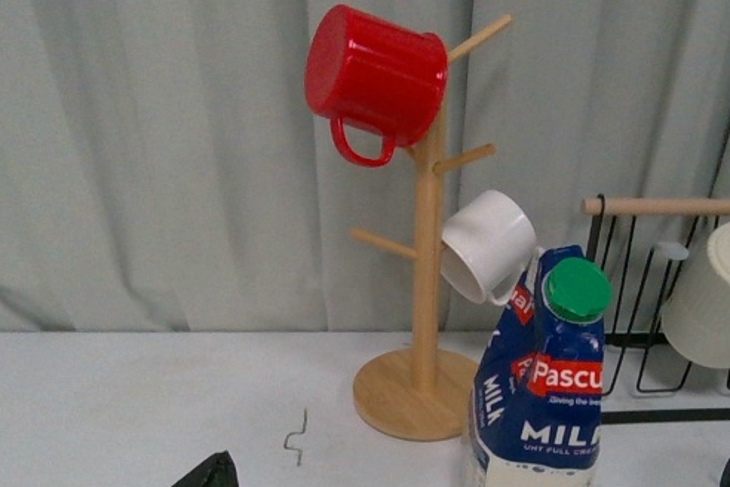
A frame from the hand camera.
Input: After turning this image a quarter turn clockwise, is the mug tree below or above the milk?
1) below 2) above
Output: 2)
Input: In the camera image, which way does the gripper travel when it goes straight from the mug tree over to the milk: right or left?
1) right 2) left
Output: 1)
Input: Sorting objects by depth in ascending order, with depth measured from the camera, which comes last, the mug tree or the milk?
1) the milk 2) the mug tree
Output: 2)
